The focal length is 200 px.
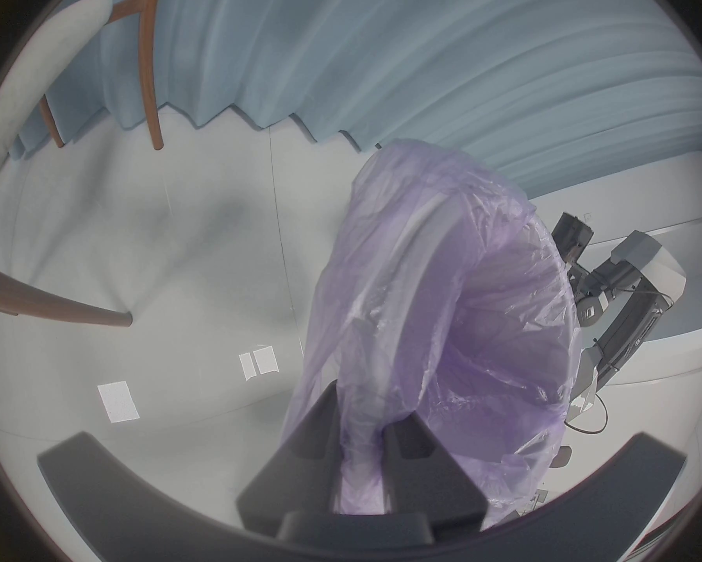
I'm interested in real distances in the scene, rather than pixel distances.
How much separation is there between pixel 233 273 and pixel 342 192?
1.458 feet

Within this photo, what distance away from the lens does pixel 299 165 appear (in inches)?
22.93

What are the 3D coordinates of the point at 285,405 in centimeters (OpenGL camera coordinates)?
(-16.8, -31.6, -45.8)

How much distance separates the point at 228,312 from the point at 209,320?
45mm

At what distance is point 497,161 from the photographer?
869 mm

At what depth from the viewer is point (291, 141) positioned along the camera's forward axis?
22.48 inches

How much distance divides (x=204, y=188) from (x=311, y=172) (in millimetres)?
329

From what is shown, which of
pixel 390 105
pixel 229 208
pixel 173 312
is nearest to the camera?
pixel 173 312

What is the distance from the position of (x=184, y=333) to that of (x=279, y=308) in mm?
228

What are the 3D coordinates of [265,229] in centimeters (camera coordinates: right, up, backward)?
(-22.1, 13.2, -49.1)

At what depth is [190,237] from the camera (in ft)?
1.256

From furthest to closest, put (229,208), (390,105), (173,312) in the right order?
(390,105), (229,208), (173,312)

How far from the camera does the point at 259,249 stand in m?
0.479

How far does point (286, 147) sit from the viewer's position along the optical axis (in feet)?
1.830

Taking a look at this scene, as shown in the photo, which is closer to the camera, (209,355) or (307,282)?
(209,355)

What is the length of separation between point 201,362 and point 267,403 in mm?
184

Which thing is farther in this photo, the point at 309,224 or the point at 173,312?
the point at 309,224

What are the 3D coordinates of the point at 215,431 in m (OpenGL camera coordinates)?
(-0.314, -0.345, -0.348)

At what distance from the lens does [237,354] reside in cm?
41.4

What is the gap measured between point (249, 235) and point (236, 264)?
81mm

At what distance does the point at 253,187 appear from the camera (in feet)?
1.586

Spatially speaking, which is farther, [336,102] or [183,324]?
[336,102]

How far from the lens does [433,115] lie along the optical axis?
0.571 meters
